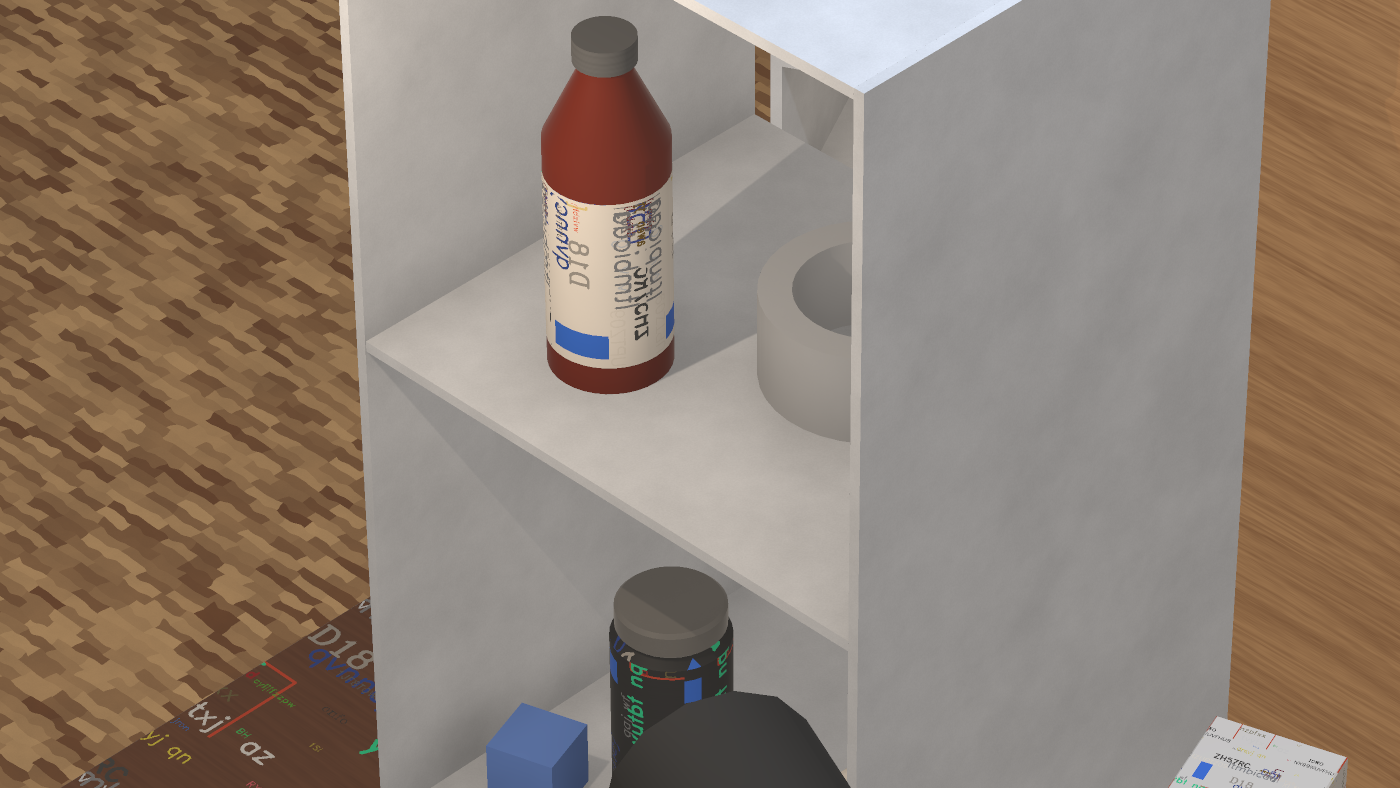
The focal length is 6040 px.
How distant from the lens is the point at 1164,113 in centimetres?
262.8

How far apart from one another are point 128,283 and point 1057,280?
6.414 ft

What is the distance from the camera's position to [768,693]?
306.6 centimetres

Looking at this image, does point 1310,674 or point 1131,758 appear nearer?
point 1131,758

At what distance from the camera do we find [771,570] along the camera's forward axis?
2.680 m

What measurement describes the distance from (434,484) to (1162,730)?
0.368m

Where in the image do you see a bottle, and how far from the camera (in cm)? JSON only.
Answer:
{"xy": [607, 219], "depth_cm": 272.2}

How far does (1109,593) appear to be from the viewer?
9.095ft

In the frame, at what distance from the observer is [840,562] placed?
8.805ft

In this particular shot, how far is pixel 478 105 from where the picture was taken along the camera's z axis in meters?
2.800

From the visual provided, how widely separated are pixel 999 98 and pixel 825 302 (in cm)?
29.7

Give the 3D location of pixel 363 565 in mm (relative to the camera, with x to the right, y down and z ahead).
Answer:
(-236, 120, 4225)

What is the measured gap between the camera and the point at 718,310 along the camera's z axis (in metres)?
2.833

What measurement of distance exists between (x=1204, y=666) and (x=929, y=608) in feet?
0.806

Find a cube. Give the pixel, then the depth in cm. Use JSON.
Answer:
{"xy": [538, 751], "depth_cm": 297.5}

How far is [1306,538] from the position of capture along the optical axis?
10.994ft

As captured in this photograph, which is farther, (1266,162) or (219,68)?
(219,68)

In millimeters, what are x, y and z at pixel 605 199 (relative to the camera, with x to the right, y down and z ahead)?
(-43, -87, 2715)

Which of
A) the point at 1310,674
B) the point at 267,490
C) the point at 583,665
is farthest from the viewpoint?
the point at 267,490
